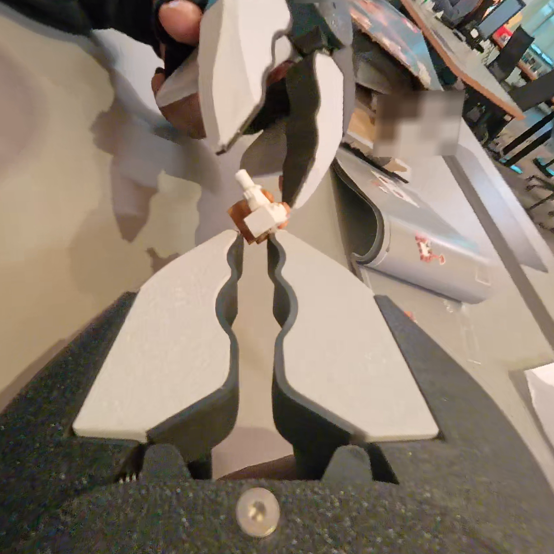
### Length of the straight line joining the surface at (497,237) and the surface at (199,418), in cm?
Approximately 53.3 centimeters.

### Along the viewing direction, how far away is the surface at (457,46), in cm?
About 249.7 centimeters.

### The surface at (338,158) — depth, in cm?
I'd estimate 34.7 centimeters.

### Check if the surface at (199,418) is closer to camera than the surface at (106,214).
Yes

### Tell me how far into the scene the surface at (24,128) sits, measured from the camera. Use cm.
Depth: 18.7 centimeters.

